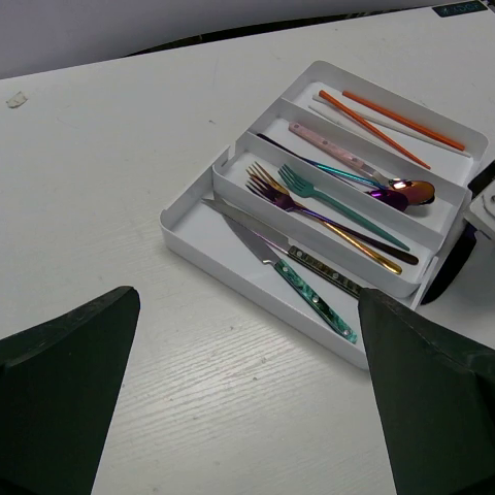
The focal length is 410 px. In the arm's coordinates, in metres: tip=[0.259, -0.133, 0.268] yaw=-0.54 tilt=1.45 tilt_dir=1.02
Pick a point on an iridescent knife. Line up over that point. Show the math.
Iridescent knife: pixel (254, 241)
Going straight down, the gripper lands at: (230, 420)
Error right in the image ≈ 0.018 m
Error up in the image ≈ 0.187 m
Image right, in the arm's axes = (cos(yaw), sin(yaw)) = (cos(-0.54), sin(-0.54)) = (0.858, -0.514)
Image up, in the arm's axes = (-sin(yaw), cos(yaw)) = (0.514, 0.858)
Move = error right * image right + error up * image up = 0.018 * (0.858, -0.514) + 0.187 * (0.514, 0.858) = (0.112, 0.151) m
New position = tip + move = (0.259, -0.133) + (0.112, 0.151) = (0.371, 0.018) m
Distance to move = sqrt(0.112^2 + 0.151^2) = 0.188 m
Lined up before moving (within 0.02 m)? 0.188 >= 0.02, so no
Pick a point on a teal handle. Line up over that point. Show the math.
Teal handle: pixel (282, 267)
Going straight down, the gripper lands at: (230, 420)
Error right in the image ≈ 0.049 m
Error up in the image ≈ 0.154 m
Image right, in the arm's axes = (cos(yaw), sin(yaw)) = (cos(-0.54), sin(-0.54)) = (0.858, -0.514)
Image up, in the arm's axes = (-sin(yaw), cos(yaw)) = (0.514, 0.858)
Move = error right * image right + error up * image up = 0.049 * (0.858, -0.514) + 0.154 * (0.514, 0.858) = (0.121, 0.107) m
New position = tip + move = (0.259, -0.133) + (0.121, 0.107) = (0.380, -0.026) m
Distance to move = sqrt(0.121^2 + 0.107^2) = 0.162 m
Lined up before moving (within 0.02 m)? 0.162 >= 0.02, so no
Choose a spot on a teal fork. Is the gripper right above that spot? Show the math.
Teal fork: pixel (300, 186)
Going straight down, the gripper lands at: (230, 420)
Error right in the image ≈ 0.074 m
Error up in the image ≈ 0.268 m
Image right, in the arm's axes = (cos(yaw), sin(yaw)) = (cos(-0.54), sin(-0.54)) = (0.858, -0.514)
Image up, in the arm's axes = (-sin(yaw), cos(yaw)) = (0.514, 0.858)
Move = error right * image right + error up * image up = 0.074 * (0.858, -0.514) + 0.268 * (0.514, 0.858) = (0.201, 0.192) m
New position = tip + move = (0.259, -0.133) + (0.201, 0.192) = (0.460, 0.059) m
Distance to move = sqrt(0.201^2 + 0.192^2) = 0.278 m
Lined up (within 0.02 m)? 0.278 >= 0.02, so no
